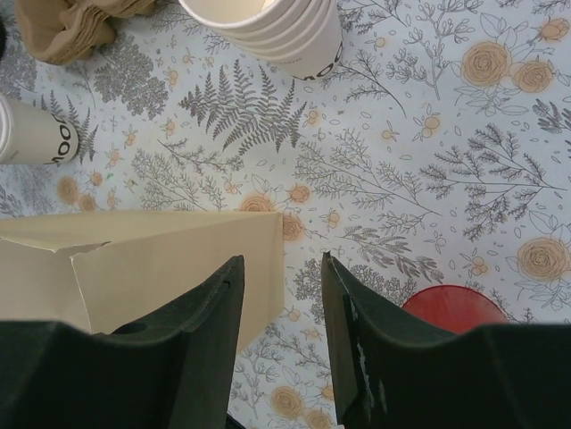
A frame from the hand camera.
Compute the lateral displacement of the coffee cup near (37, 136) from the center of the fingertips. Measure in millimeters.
286 millimeters left.

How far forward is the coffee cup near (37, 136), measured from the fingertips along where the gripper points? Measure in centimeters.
24.6 centimeters.

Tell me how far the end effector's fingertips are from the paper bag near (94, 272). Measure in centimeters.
7.5 centimeters.

